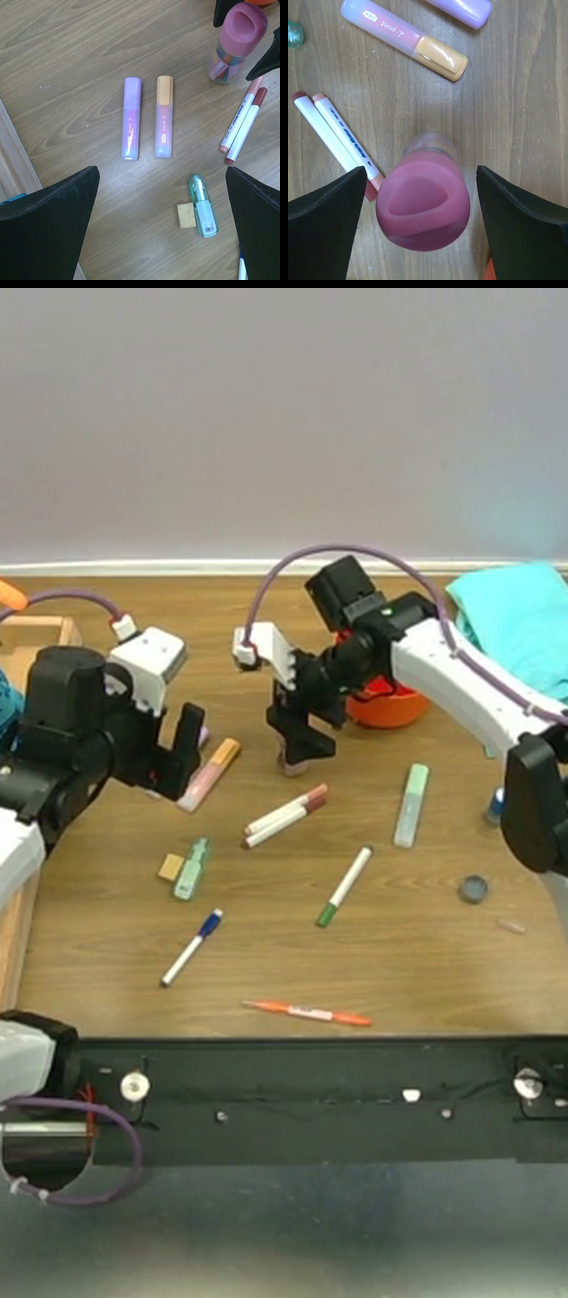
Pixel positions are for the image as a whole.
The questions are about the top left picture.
Figure out the distance from the fingertips to the tan eraser at (x=187, y=215).
18.2 cm
lateral offset of the purple highlighter at (x=131, y=127) from the gripper fingers?
left 4.9 cm
If the gripper moves 10 cm in the direction it points, is it still short of the teal correction tape at (x=203, y=205), or not? Yes or no?
no
